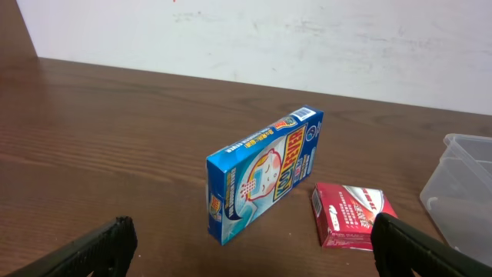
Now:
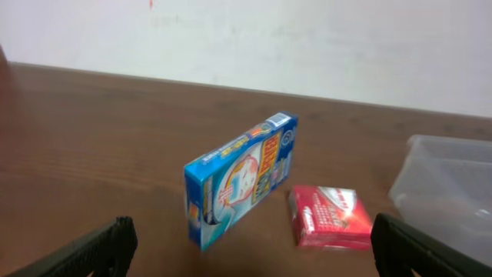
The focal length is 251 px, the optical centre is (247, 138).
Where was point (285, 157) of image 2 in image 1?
[308, 153]
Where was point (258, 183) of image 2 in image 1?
[280, 179]
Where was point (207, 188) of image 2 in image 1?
[229, 181]
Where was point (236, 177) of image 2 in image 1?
[259, 171]
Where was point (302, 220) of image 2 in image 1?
[326, 219]
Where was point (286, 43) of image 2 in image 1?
[309, 39]
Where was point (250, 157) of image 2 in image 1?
[273, 151]
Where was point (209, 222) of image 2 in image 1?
[230, 217]
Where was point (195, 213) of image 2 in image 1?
[217, 206]
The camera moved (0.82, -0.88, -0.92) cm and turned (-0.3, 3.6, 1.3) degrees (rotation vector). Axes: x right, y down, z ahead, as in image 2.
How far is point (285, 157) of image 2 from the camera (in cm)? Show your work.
In image 1: (308, 153)
Lens distortion: small
With the camera's turn undone = (308, 153) rotated by (0.3, -3.6, -1.3) degrees = (292, 150)
Disparity in x = 292 - 285 = 7 px, too small to triangulate
Estimated depth ≈ 34.5 cm
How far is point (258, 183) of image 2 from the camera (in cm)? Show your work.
In image 1: (280, 179)
Lens distortion: small
With the camera's turn undone = (280, 179) rotated by (0.3, -3.6, -1.3) degrees = (265, 177)
Disparity in x = 265 - 258 = 7 px, too small to triangulate
Estimated depth ≈ 31.1 cm
